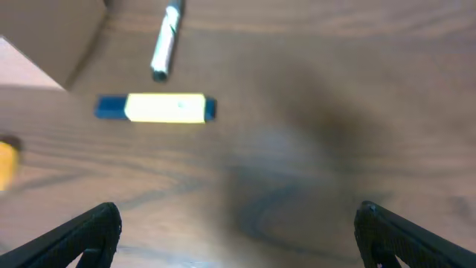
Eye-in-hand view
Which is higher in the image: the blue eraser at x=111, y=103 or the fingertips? The blue eraser at x=111, y=103.
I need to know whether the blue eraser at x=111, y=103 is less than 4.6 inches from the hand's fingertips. No.
